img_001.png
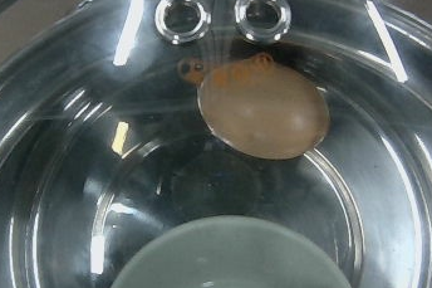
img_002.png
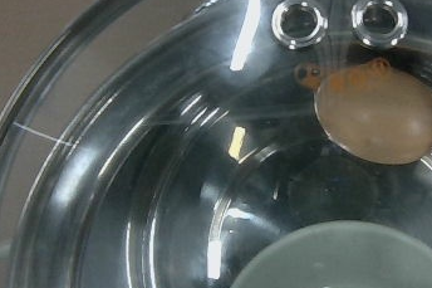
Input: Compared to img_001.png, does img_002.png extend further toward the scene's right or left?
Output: left
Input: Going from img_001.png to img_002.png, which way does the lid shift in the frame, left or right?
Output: right
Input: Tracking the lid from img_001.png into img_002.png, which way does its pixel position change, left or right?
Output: right
